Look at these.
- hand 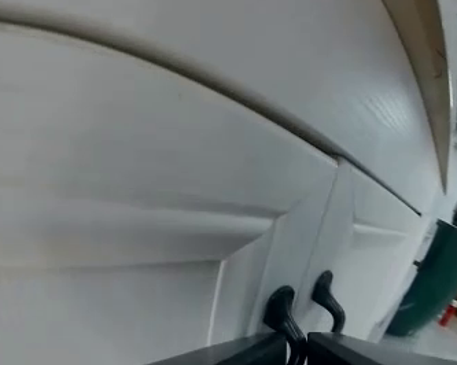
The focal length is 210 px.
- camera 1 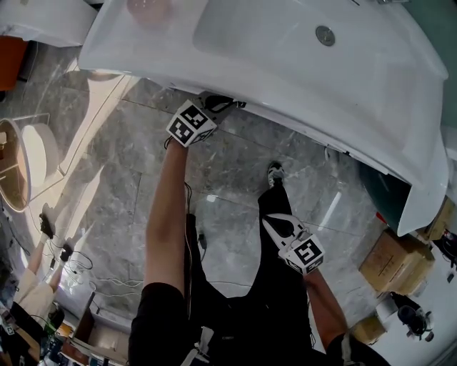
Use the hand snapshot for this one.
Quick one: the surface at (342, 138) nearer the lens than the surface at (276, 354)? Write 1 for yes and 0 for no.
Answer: 0
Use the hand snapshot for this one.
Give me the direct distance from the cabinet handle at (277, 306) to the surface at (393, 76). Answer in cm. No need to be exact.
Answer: 16
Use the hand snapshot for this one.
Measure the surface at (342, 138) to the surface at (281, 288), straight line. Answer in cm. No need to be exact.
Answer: 9
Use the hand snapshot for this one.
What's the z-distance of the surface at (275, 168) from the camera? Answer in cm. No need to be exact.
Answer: 9
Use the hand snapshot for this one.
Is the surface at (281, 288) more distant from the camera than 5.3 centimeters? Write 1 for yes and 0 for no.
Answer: 1
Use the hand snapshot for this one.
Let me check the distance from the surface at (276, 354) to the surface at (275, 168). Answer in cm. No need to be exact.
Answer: 8
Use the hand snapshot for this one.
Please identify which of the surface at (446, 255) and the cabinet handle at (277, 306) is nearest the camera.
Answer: cabinet handle at (277, 306)
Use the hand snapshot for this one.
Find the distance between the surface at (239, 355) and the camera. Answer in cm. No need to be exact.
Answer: 6
